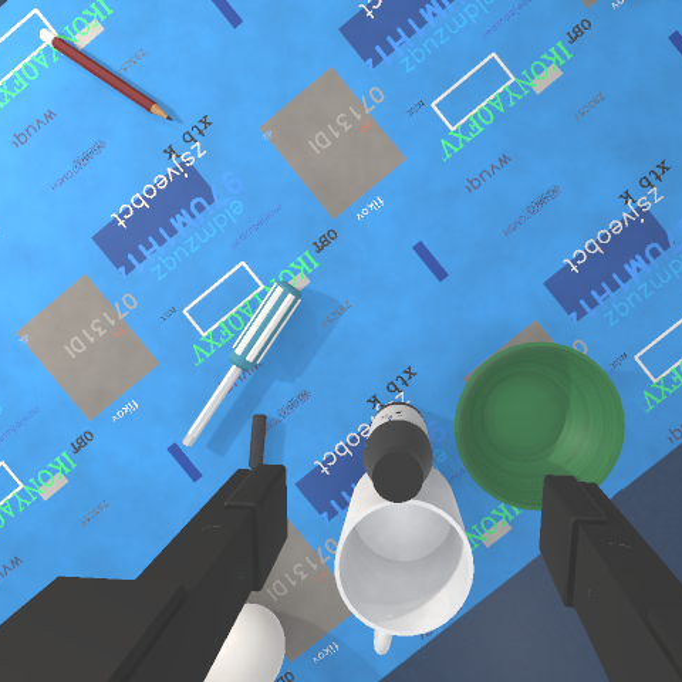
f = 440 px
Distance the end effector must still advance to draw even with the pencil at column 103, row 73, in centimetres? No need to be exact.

27 cm

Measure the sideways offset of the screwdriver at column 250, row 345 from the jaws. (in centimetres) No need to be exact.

13 cm to the left

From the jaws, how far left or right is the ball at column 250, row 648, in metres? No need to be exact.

0.12 m to the left

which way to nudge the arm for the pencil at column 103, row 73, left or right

left

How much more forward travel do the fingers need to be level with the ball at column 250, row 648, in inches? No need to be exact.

7 in

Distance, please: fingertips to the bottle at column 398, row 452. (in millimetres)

136 mm

